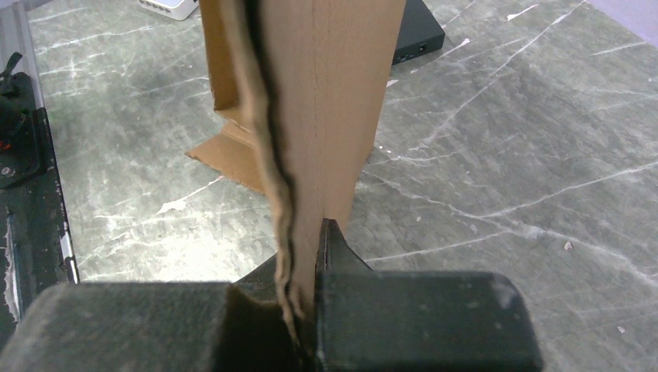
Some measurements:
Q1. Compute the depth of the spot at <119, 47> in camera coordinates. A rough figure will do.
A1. 51 cm

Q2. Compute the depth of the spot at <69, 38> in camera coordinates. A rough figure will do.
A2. 54 cm

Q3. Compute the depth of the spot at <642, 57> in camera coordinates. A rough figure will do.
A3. 39 cm

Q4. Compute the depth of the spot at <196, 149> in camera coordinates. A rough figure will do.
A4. 41 cm

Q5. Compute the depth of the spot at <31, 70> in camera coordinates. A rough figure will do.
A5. 52 cm

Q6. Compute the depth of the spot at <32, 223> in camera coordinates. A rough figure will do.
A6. 40 cm

